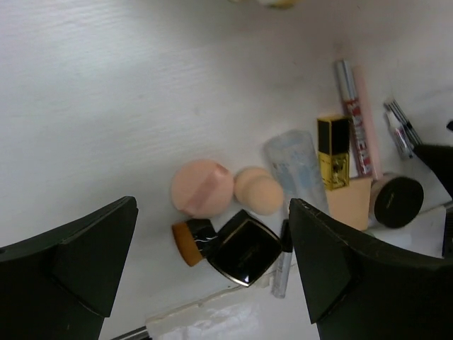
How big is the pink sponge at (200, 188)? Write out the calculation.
True span ≈ 5.8 cm
Edge pixels: (171, 188), (233, 188)
Apparent span = 233 - 171 = 62 px
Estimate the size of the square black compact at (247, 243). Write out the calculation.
True span ≈ 6.5 cm
Edge pixels: (223, 274), (264, 224)
Apparent span = sqrt((264 - 223)^2 + (274 - 224)^2) = 65 px
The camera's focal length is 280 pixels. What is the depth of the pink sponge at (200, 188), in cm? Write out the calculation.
Depth = focal length * true span / apparent span = 280 * 5.8 / 62 = 26.2 cm
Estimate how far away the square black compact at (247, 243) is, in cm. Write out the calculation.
Depth = focal length * true span / apparent span = 280 * 6.5 / 65 = 28.0 cm
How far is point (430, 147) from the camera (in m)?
0.27
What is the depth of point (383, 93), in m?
0.30
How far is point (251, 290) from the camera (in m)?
0.32
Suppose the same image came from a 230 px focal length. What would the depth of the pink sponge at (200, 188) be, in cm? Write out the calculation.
Depth = focal length * true span / apparent span = 230 * 5.8 / 62 = 21.5 cm
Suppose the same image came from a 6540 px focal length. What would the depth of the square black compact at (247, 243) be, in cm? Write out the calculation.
Depth = focal length * true span / apparent span = 6540 * 6.5 / 65 = 654.0 cm
